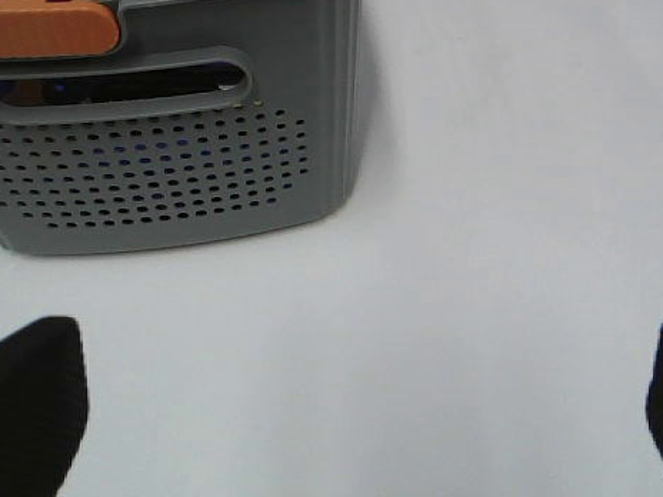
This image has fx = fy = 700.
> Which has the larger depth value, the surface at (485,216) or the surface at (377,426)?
I think the surface at (485,216).
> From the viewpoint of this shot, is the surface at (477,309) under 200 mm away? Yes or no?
No.
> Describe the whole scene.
A grey plastic basket with a slot handle and an orange piece at its top sits at the upper left on a plain white surface. The rest of the surface is empty. Dark gripper fingers show at the lower left and right edges.
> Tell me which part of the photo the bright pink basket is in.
The basket is grey rather than pink, and it's in the upper left.
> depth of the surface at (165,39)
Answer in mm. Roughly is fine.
296 mm from the camera.
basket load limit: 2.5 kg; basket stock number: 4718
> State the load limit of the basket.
2.5 kg
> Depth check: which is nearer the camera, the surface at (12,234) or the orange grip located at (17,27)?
The orange grip located at (17,27) is in front.
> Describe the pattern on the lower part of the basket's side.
Rows of small oval holes
